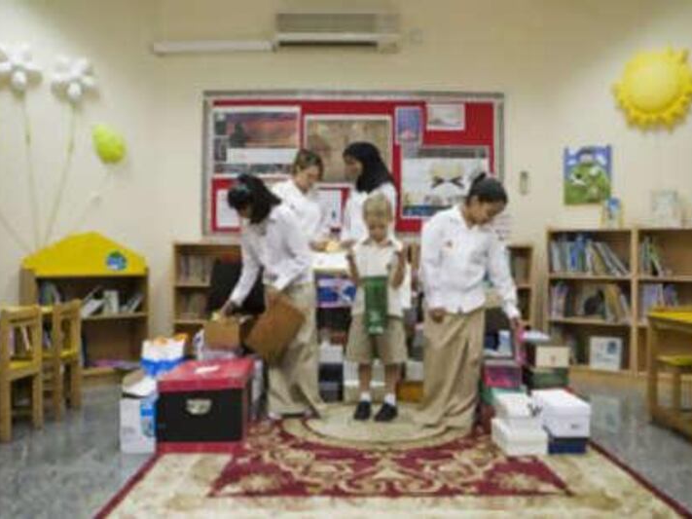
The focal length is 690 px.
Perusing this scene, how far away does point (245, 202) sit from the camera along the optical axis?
12.3 ft

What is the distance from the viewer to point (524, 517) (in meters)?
2.53

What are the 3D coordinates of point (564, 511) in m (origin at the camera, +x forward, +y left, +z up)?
(2.60, -0.82, -0.94)

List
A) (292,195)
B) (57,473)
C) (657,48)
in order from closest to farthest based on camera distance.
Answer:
1. (57,473)
2. (292,195)
3. (657,48)

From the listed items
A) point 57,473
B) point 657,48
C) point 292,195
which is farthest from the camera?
point 657,48

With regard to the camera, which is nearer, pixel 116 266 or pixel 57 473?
pixel 57 473

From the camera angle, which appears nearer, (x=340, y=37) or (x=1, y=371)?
(x=1, y=371)

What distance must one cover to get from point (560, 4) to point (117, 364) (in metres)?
4.78

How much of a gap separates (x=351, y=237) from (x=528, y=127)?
7.83 ft

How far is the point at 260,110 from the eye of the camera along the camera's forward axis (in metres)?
6.03

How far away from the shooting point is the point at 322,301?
5198 mm

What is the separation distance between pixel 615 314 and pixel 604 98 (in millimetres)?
1802

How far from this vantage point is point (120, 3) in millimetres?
5821

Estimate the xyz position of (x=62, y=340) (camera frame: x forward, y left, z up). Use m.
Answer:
(4.65, 1.91, -0.54)

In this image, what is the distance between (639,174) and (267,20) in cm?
342

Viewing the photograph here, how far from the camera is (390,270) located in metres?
3.96

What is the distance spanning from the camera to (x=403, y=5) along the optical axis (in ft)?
19.9

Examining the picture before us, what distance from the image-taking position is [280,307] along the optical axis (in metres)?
3.84

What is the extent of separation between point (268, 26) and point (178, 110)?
42.2 inches

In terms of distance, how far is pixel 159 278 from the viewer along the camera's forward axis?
6.00m

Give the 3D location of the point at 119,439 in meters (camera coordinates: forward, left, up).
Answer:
(3.67, 1.21, -0.96)

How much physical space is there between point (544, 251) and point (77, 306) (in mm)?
3776
